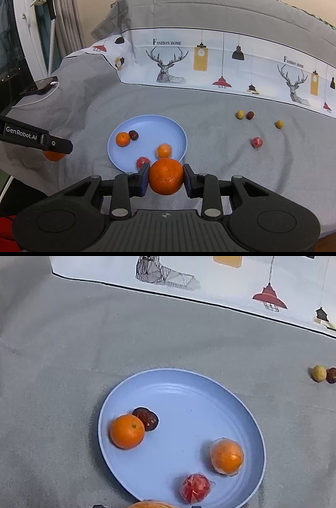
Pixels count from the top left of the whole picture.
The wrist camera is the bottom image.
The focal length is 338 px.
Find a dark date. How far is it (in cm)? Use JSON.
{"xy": [147, 418], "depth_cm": 38.5}
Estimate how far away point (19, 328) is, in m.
0.414
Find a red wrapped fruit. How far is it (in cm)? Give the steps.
Location: (196, 488)
Endpoints: (184, 499), (206, 477)
Apparent size = √((206 - 184)² + (499 - 477)²) = 31 px
Actual size ≈ 3.3 cm
Depth = focal length · actual size / apparent size = 338 · 3.3 / 31 = 36.0 cm
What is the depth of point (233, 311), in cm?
57.9
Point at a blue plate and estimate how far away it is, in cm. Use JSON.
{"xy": [191, 406], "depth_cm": 42.8}
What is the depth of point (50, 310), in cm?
46.3
